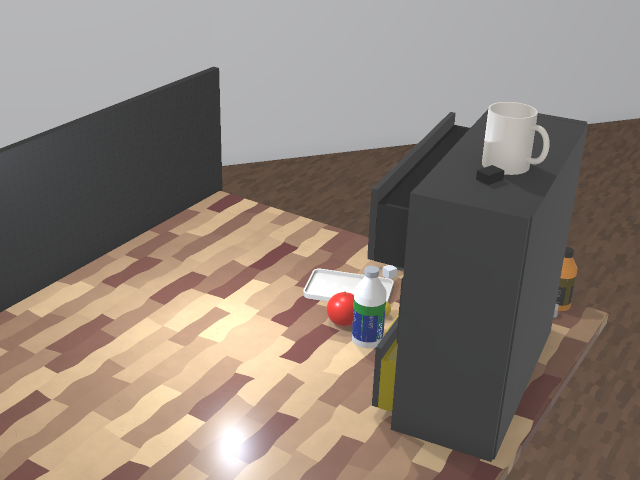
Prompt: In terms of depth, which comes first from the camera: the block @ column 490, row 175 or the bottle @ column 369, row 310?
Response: the block

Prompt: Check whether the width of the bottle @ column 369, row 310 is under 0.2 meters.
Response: yep

